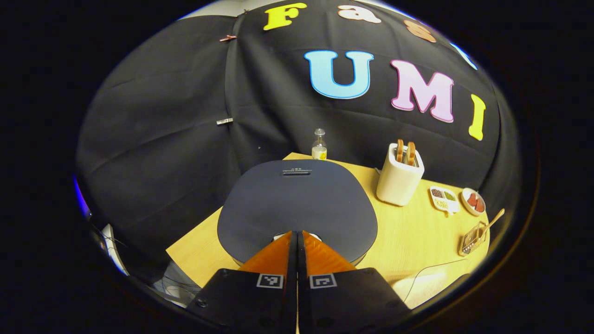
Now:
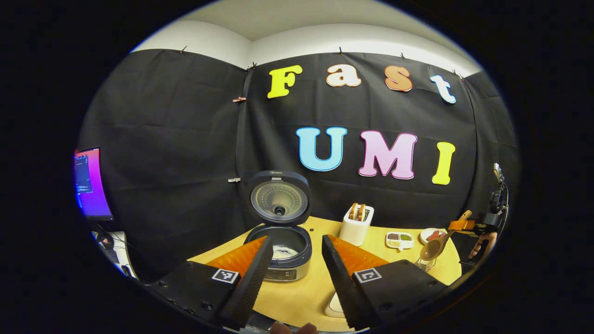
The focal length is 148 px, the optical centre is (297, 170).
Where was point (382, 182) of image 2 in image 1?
[420, 120]
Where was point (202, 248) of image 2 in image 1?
[196, 219]
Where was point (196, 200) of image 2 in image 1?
[178, 157]
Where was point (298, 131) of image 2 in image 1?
[307, 55]
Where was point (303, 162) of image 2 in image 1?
[317, 89]
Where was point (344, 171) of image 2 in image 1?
[373, 101]
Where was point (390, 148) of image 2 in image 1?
[427, 83]
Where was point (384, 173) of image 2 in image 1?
[422, 109]
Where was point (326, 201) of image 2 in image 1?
[350, 140]
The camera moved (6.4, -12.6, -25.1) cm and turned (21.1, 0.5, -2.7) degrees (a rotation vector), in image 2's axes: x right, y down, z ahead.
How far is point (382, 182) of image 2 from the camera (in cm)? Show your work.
In image 1: (420, 120)
Lens distortion: too large to triangulate
Depth ≈ 79.1 cm
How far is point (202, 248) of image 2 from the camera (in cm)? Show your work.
In image 1: (196, 219)
Lens distortion: too large to triangulate
Depth ≈ 77.8 cm
